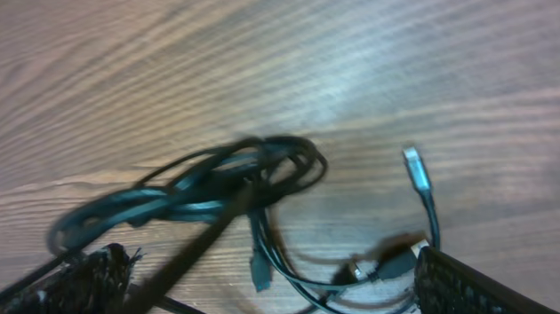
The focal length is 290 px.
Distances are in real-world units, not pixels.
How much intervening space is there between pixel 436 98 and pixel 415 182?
0.193 feet

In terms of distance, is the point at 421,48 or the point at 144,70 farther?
the point at 144,70

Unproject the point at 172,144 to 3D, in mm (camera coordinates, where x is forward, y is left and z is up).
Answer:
(245, 91, 11)

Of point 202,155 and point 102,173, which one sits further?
point 102,173

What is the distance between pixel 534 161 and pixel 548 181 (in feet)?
0.048

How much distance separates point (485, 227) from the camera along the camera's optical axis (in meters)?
0.197

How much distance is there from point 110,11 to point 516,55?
309mm

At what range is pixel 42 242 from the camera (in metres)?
0.294

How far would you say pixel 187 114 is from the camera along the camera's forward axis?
239mm

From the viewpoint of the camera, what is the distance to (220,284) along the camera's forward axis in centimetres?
25.0

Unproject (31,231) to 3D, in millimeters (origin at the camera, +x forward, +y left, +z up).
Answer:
(295, 259, -77)

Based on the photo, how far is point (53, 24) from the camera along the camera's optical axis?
260 millimetres

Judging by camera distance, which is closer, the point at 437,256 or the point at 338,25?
the point at 437,256

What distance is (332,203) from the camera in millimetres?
219

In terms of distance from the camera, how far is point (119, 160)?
0.260 m

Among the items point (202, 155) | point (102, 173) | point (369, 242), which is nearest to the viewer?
point (369, 242)

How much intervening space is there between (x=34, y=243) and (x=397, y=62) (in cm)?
38.5

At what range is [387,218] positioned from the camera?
0.211 meters

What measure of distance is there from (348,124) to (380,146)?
2.8 cm

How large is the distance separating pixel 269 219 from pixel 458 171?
14.0 centimetres

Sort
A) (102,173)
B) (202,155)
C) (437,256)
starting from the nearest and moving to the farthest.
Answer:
(437,256) < (202,155) < (102,173)

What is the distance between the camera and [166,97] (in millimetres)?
241

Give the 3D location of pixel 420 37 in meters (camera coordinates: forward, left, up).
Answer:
(0.193, -0.094, 0.080)
